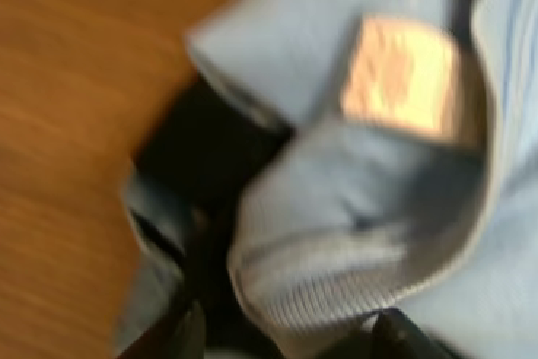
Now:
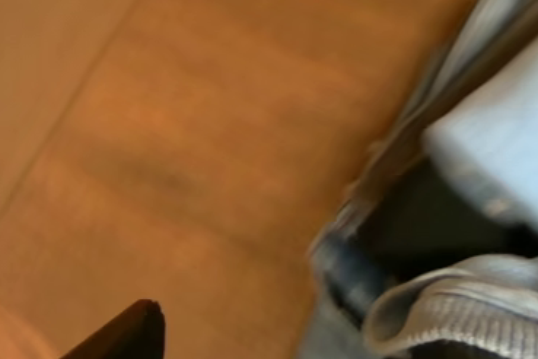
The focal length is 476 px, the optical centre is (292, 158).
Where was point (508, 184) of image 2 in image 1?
[251, 89]
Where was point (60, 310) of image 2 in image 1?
out of view
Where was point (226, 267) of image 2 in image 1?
[50, 231]
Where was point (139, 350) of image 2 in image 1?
on the gripper
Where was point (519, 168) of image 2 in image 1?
[256, 72]
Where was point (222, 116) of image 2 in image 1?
[35, 79]
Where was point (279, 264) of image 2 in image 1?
[104, 221]
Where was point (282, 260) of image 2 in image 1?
[107, 216]
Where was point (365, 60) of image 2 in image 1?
[178, 18]
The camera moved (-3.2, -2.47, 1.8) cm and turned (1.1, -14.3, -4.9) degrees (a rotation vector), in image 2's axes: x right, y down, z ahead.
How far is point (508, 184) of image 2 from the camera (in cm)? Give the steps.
In image 1: (251, 89)
Lens distortion: small
Without the rotation = (251, 89) rotated by (-1.1, 14.3, 4.9) degrees = (376, 99)
Disparity in x = 376 − 508 = -132 px
Pixels from centre = 376 − 292 = 84 px
Depth = (focal length × move right − pixels from centre × move ahead) / disparity = (476 × (-3.2) − 84 × 1.8) / (-132) = (-1523.2 − 151.2) / (-132) = -1674.4 / (-132) = 12.7 cm
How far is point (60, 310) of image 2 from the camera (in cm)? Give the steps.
In image 1: out of view, so can't triangulate
Estimated depth ≈ 28.4 cm
